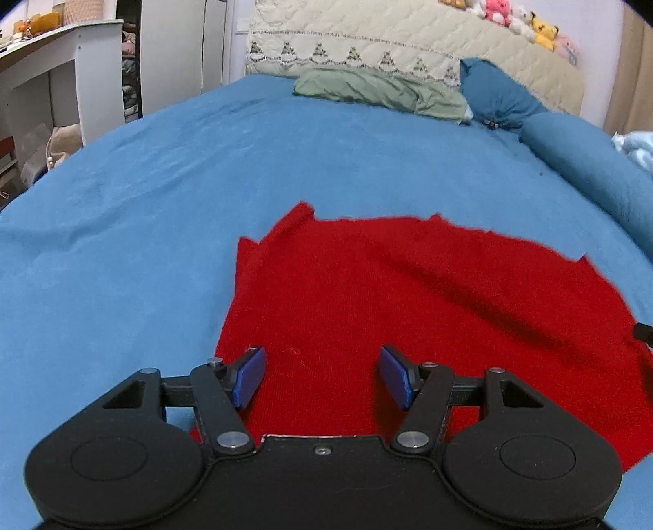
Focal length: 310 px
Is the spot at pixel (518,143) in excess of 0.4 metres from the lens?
Yes.

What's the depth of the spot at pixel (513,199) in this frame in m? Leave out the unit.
0.439

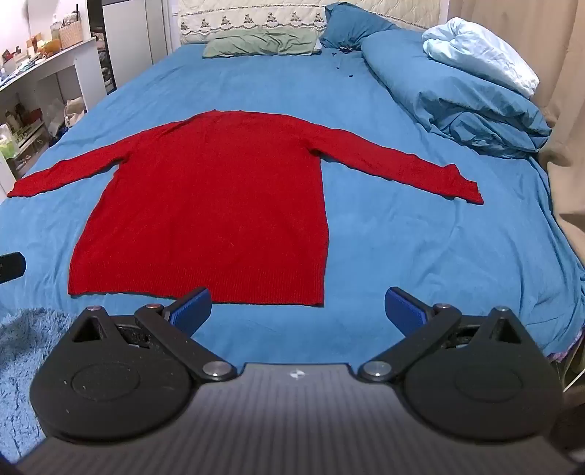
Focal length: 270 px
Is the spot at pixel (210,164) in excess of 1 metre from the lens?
No.

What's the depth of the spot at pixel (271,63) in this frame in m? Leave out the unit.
1.112

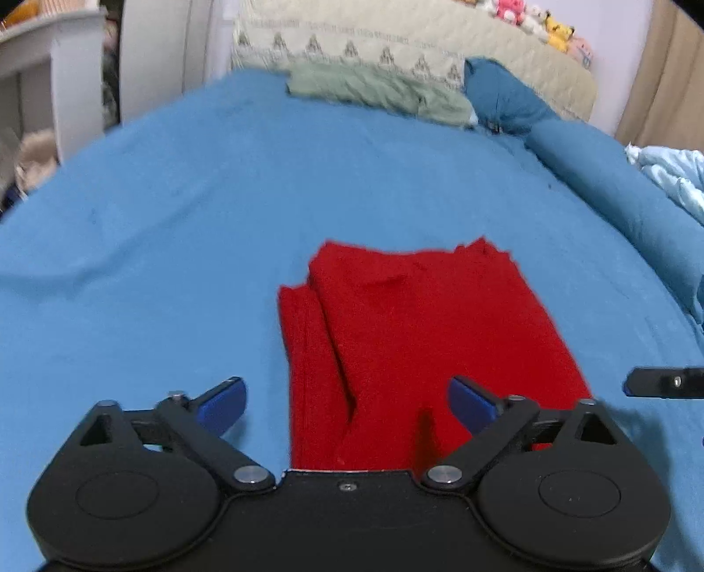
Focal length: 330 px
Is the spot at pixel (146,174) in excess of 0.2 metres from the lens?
Yes.

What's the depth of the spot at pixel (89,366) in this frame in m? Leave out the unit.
0.162

